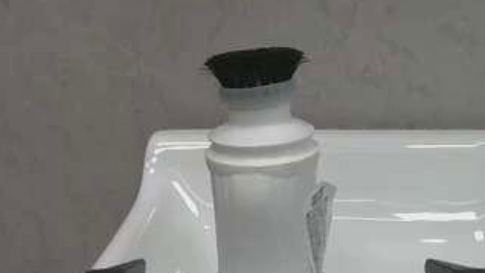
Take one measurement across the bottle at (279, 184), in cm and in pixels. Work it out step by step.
True span ~ 3.6 cm
Opposite edges: (212, 191), (318, 181)
Span in the image = sqrt((318 - 212)**2 + (191 - 181)**2) = 106 px
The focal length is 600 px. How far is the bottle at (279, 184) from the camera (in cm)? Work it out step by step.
Distance = focal length * true span / span in the image = 600 * 3.6 / 106 = 20.4 cm
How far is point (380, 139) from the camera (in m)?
0.384
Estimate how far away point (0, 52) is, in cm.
41.5
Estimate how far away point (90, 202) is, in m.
0.440
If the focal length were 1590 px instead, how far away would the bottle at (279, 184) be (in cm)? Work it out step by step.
Distance = focal length * true span / span in the image = 1590 * 3.6 / 106 = 54.0 cm
